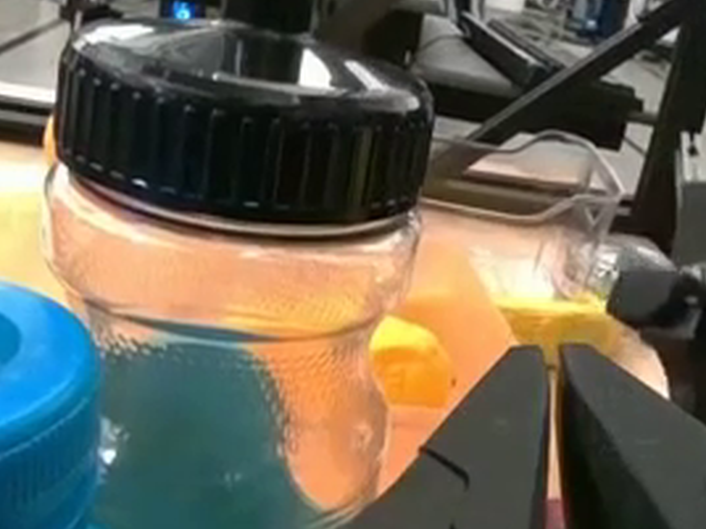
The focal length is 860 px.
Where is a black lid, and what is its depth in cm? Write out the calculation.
Location: (225, 122)
Edge pixels: (59, 98), (427, 147)
Size in pixels = √((427 - 59)² + (147 - 98)²) = 371 px
True size ≈ 6.2 cm
Depth = focal length × true size / size in pixels = 860 × 6.2 / 371 = 14.4 cm
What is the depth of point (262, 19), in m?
0.149
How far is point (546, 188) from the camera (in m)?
0.788
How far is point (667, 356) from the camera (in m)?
0.369
